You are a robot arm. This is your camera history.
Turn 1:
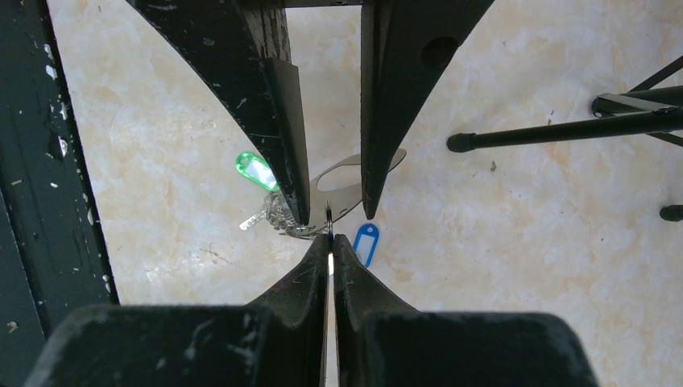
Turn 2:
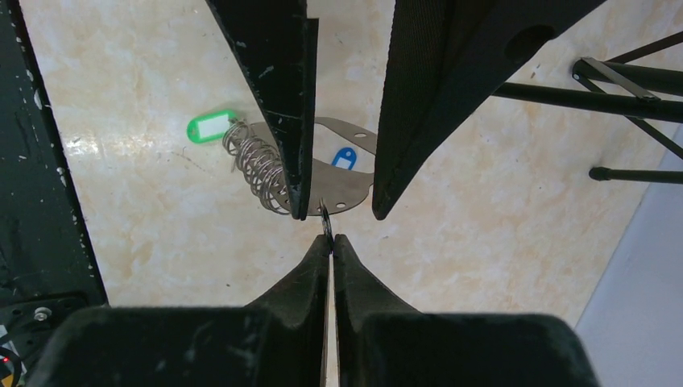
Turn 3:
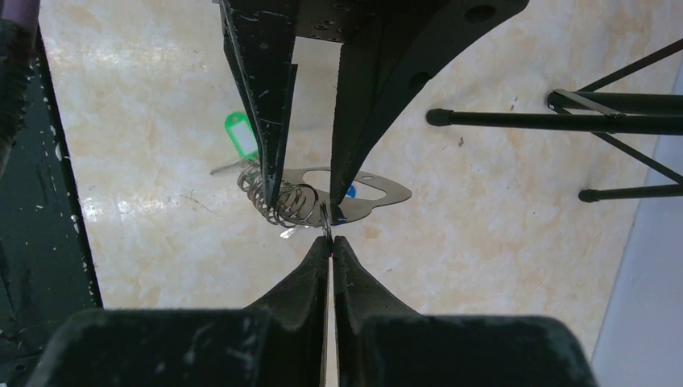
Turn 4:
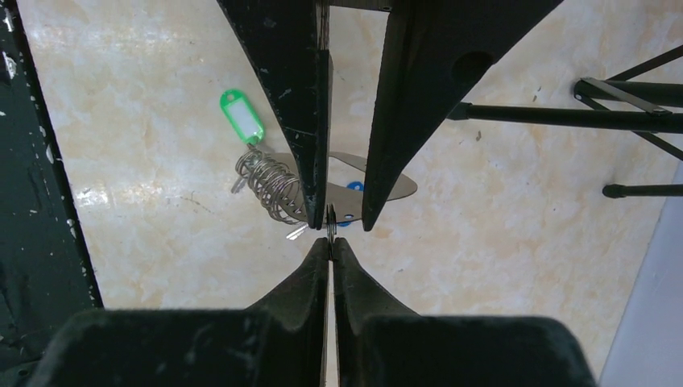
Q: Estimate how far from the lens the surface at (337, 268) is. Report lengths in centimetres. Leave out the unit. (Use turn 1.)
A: 10.6
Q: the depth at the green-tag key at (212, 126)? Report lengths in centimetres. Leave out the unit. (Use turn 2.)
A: 30.9
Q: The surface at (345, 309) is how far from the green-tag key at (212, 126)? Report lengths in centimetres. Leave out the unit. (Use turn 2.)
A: 27.4
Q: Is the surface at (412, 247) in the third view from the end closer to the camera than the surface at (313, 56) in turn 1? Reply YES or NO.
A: NO
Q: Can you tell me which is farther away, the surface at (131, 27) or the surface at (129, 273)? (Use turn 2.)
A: surface at (129, 273)
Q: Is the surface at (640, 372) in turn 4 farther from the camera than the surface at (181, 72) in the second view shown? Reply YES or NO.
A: YES
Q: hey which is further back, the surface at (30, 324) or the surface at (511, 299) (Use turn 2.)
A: surface at (511, 299)
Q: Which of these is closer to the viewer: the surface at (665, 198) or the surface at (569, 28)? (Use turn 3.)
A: surface at (569, 28)
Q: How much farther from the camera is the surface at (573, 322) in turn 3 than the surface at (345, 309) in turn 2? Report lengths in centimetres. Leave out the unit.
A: 48.6
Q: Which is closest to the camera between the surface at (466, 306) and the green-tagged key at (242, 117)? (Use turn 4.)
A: green-tagged key at (242, 117)
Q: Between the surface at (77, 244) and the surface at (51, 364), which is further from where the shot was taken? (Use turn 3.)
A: surface at (77, 244)
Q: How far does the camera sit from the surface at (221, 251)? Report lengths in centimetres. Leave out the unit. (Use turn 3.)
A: 35.4
